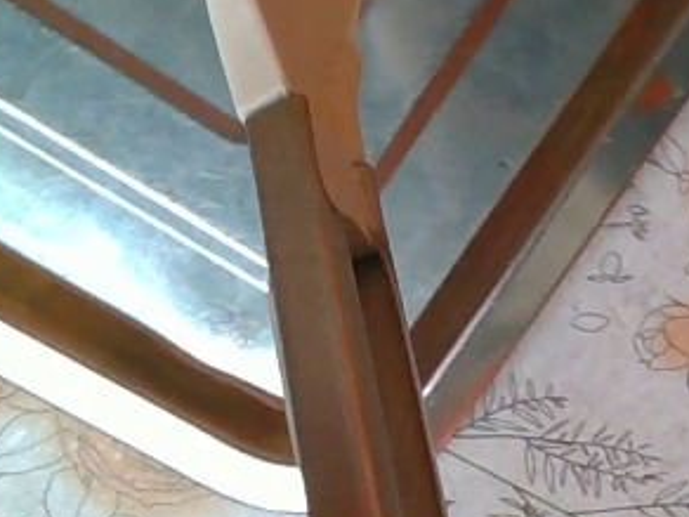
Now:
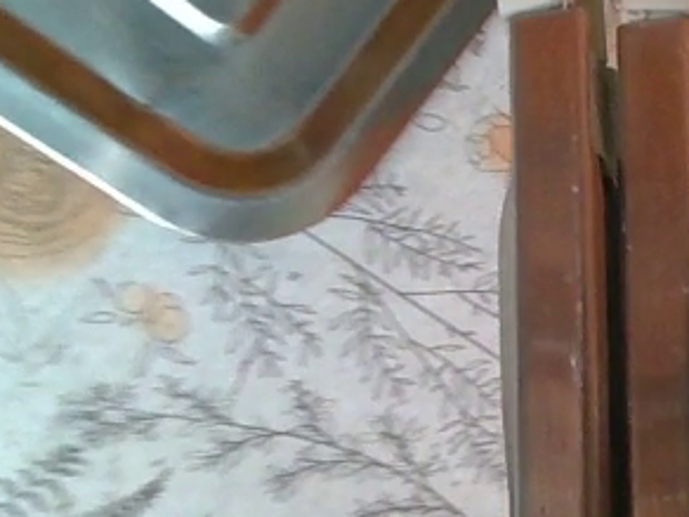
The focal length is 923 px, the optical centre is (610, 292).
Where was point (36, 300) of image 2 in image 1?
out of view
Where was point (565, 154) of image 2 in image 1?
moved
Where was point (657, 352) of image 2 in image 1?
moved
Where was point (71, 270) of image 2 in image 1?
[218, 513]
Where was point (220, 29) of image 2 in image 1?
hidden
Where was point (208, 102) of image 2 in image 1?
hidden
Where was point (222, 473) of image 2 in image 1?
out of view
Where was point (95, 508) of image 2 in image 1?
out of view
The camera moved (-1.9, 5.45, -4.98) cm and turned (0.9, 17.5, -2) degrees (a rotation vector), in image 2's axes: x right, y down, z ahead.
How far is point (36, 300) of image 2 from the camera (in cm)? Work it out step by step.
Same point in image 1: out of view, so can't triangulate
Depth: about 21.9 cm
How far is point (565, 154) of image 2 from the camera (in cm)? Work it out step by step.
Same point in image 1: it moved, so can't triangulate
Depth: about 8.5 cm
